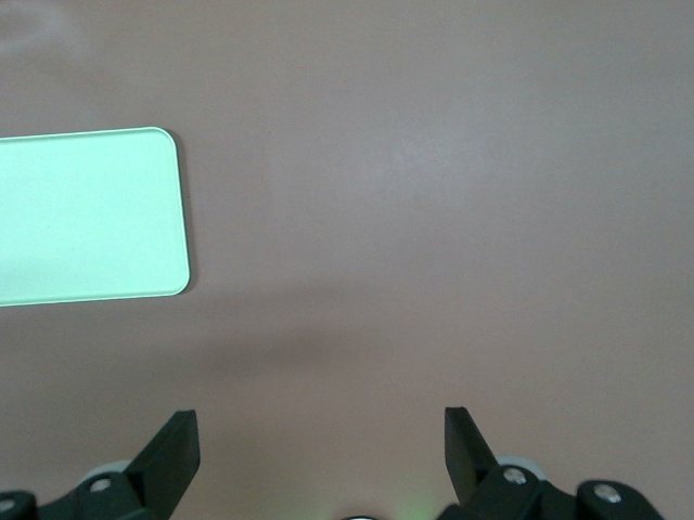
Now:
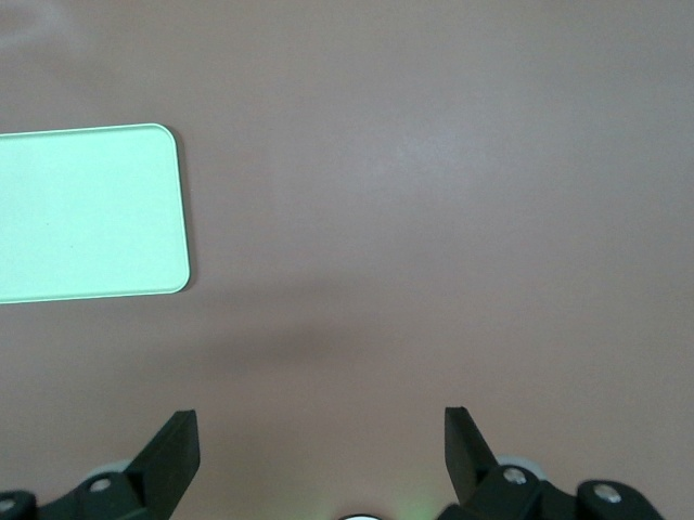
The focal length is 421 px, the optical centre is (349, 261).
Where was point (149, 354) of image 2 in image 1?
[148, 356]
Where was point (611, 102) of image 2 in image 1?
[606, 105]
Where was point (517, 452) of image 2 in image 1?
[517, 452]
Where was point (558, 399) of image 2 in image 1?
[557, 400]
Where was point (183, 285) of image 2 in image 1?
[183, 287]
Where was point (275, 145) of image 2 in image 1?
[275, 148]
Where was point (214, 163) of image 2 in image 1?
[214, 165]
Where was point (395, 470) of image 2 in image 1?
[394, 472]
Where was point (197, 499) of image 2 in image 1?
[197, 502]
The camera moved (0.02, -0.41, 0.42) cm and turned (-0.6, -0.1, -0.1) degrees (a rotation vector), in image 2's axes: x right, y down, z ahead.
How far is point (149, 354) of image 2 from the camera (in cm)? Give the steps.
Match in image 1: (148, 356)
Lens distortion: small
With the camera's turn undone = (148, 356) rotated by (0.6, 0.1, 0.1) degrees = (149, 351)
Disparity in y = 351 - 354 = -3 px, too small to triangulate
Estimated depth: about 69.4 cm
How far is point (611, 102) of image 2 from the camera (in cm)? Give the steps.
Match in image 1: (606, 105)
Lens distortion: small
With the camera's turn undone = (606, 105) rotated by (0.6, 0.1, 0.1) degrees = (608, 100)
Disparity in x = 608 - 611 = -3 px, too small to triangulate
Estimated depth: about 63.3 cm
